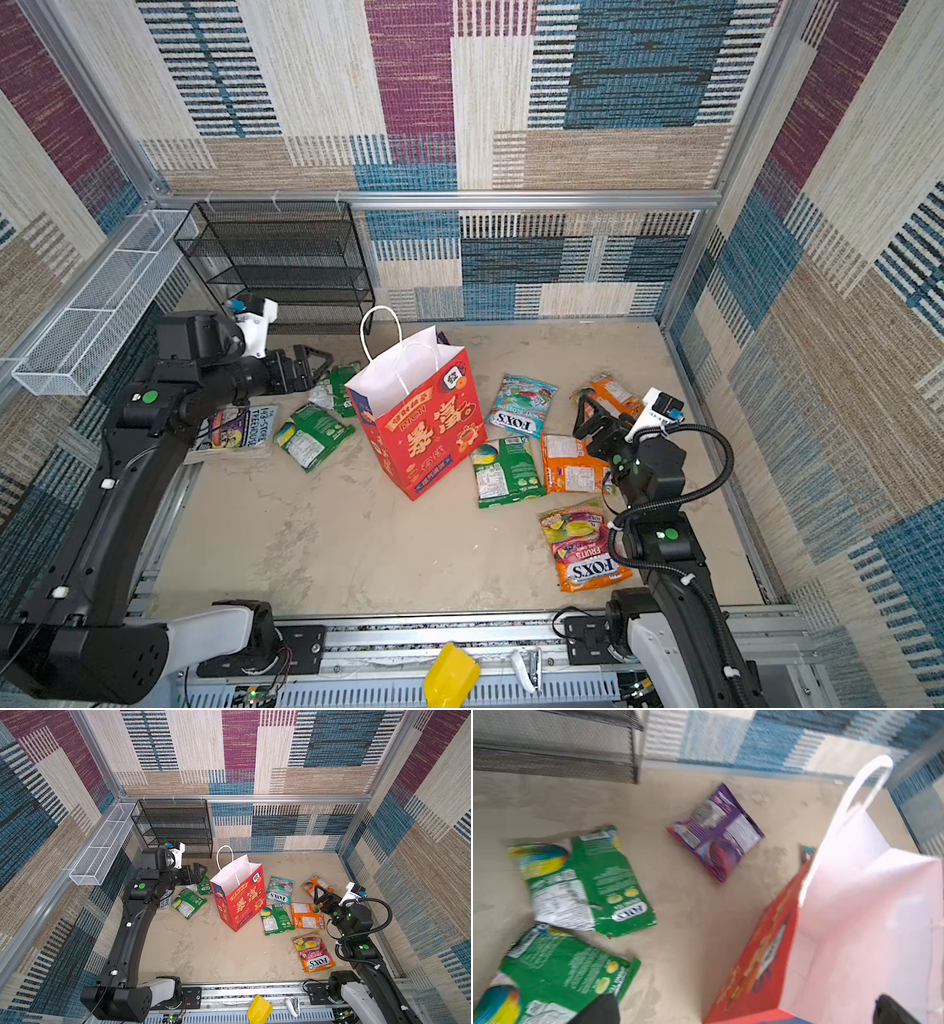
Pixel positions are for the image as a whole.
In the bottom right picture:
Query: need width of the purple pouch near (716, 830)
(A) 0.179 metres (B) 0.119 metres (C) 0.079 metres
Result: (B)
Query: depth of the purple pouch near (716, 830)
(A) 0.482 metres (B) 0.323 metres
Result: (A)
